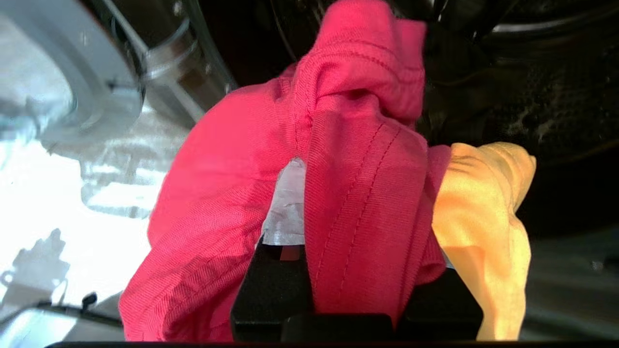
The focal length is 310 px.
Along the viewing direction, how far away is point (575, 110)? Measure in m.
Point (575, 110) lies at roughly 0.484 meters from the camera.
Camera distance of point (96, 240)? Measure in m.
The z-distance from the camera to point (96, 240) is 0.784 meters.
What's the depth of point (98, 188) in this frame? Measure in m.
Point (98, 188) appears at a camera distance of 0.820 meters.
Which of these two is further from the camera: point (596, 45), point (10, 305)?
Of point (596, 45) and point (10, 305), the more distant from the viewpoint is point (10, 305).
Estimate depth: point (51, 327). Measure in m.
From the lens, point (51, 327) is about 0.727 meters away.
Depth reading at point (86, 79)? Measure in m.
From the lens, point (86, 79) is about 0.345 meters away.
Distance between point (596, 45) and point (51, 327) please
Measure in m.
A straight line from point (596, 45) to point (51, 327) would be 1.264 meters long.
